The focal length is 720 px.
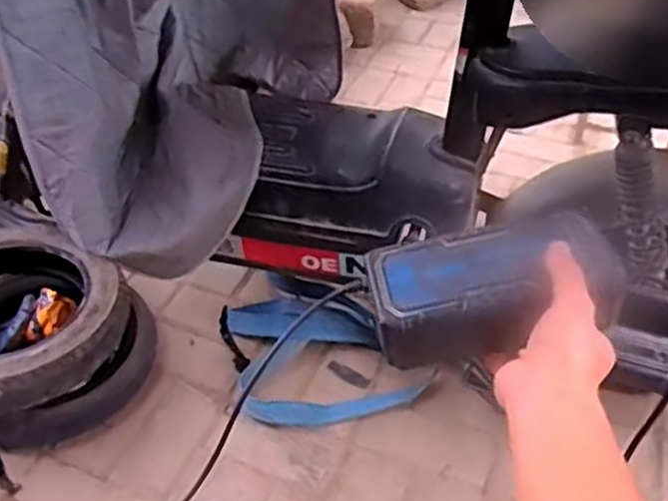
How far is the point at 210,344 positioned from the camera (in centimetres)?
116.9

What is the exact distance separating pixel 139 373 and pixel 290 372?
0.768 ft

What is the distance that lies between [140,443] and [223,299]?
31.8 cm

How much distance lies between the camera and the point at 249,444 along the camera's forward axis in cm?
103.3

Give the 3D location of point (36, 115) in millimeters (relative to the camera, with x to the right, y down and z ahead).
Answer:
(-337, -153, 775)

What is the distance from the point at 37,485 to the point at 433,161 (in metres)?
0.689

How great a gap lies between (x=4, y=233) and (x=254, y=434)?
509mm

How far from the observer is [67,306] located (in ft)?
3.611

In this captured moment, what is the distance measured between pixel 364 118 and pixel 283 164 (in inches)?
6.30

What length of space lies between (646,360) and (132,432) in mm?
691

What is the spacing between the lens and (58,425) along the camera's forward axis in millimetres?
987

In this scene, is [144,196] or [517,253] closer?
[517,253]

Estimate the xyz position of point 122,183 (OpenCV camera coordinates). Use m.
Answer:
(-0.298, -0.095, 0.975)

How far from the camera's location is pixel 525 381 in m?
0.491

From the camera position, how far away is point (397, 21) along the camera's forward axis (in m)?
2.127

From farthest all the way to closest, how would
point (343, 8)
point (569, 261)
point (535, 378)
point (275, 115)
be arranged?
point (343, 8) → point (275, 115) → point (569, 261) → point (535, 378)

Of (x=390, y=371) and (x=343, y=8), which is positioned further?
(x=343, y=8)

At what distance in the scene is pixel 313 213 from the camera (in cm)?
96.4

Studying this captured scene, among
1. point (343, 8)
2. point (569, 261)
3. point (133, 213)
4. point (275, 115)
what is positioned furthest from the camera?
point (343, 8)

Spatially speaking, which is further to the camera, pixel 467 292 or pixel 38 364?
pixel 38 364

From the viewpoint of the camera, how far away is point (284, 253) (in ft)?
3.366

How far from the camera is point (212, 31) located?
4.155ft

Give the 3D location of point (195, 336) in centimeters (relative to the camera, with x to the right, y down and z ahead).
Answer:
(-23.3, 14.2, 117.8)
